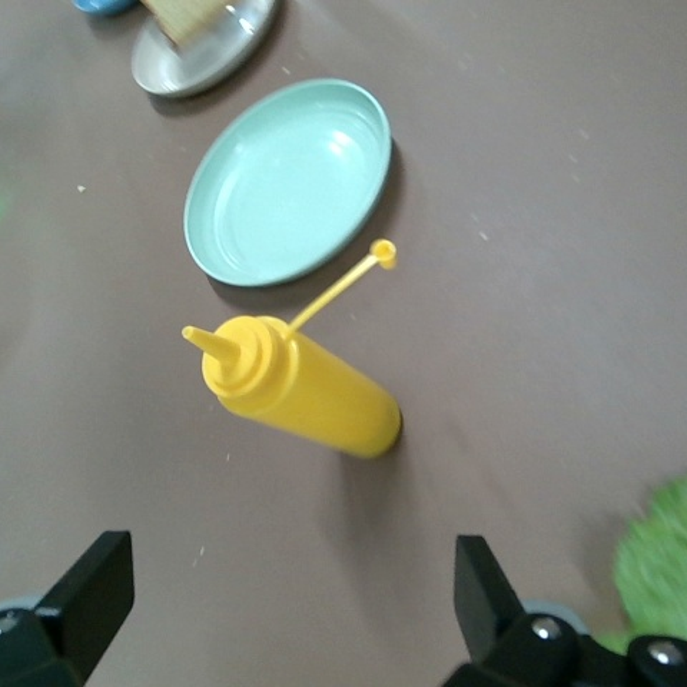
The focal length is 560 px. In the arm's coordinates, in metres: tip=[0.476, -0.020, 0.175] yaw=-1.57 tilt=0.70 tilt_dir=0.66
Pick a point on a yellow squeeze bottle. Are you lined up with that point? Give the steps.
Yellow squeeze bottle: at (266, 372)
Where the gripper would land if it went straight down: (462, 564)
Error right in the image ≈ -0.034 m
Error up in the image ≈ 0.072 m
Image right, in the arm's axes = (cos(yaw), sin(yaw)) = (cos(-1.57), sin(-1.57)) = (0.001, -1.000)
Image up, in the arm's axes = (-sin(yaw), cos(yaw)) = (1.000, 0.001)
Move = error right × image right + error up × image up = -0.034 × (0.001, -1.000) + 0.072 × (1.000, 0.001) = (0.072, 0.034) m
Goal = tip + move = (0.476, -0.020) + (0.072, 0.034) = (0.548, 0.014) m
Distance to move = √(0.072² + 0.034²) = 0.080 m
Lined up (within 0.02 m)? 0.080 ≥ 0.02, so no
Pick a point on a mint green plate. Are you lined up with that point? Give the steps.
Mint green plate: at (285, 186)
Where the gripper would land if it went straight down: (462, 564)
Error right in the image ≈ -0.120 m
Error up in the image ≈ 0.310 m
Image right, in the arm's axes = (cos(yaw), sin(yaw)) = (cos(-1.57), sin(-1.57)) = (0.001, -1.000)
Image up, in the arm's axes = (-sin(yaw), cos(yaw)) = (1.000, 0.001)
Move = error right × image right + error up × image up = -0.120 × (0.001, -1.000) + 0.310 × (1.000, 0.001) = (0.310, 0.120) m
Goal = tip + move = (0.476, -0.020) + (0.310, 0.120) = (0.786, 0.100) m
Distance to move = √(0.310² + 0.120²) = 0.332 m
Lined up (within 0.02 m)? 0.332 ≥ 0.02, so no
